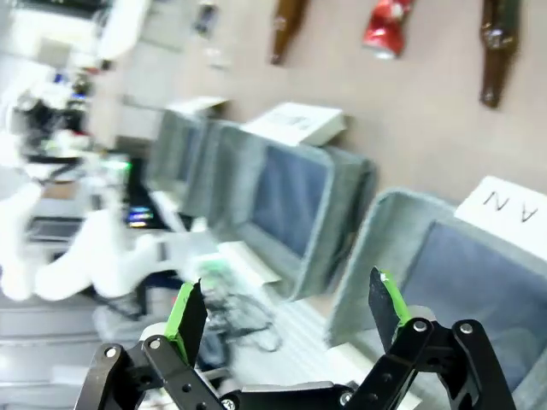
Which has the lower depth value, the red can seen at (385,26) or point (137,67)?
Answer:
red can seen at (385,26)
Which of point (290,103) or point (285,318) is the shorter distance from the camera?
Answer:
point (290,103)
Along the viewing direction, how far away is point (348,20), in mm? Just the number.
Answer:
453
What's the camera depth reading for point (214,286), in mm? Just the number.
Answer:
956
